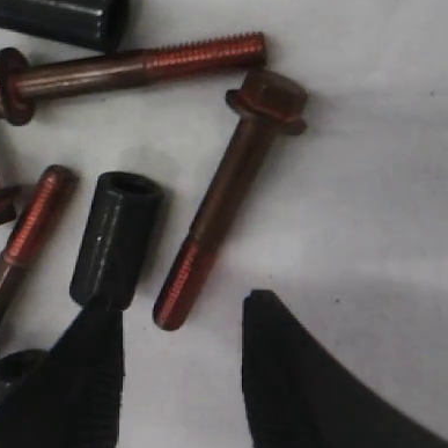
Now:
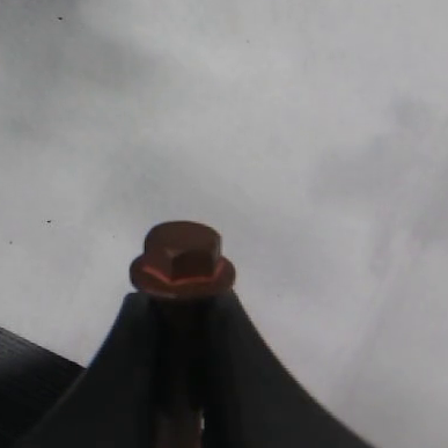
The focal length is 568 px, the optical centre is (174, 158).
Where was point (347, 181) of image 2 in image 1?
out of view
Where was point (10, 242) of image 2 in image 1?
out of view
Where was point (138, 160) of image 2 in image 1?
out of view
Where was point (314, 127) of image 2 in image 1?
out of view
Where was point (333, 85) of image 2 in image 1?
out of view
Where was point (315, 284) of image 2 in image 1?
out of view
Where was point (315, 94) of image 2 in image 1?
out of view
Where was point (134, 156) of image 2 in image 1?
out of view
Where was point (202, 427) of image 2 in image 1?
on the gripper
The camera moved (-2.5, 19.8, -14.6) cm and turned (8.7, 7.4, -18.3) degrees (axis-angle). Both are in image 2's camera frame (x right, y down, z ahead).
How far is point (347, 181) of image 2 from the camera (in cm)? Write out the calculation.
In image 1: out of view, so can't triangulate
Depth by eye ~ 27.9 cm
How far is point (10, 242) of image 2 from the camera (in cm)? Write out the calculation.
In image 1: out of view, so can't triangulate
Depth by eye ~ 30.4 cm
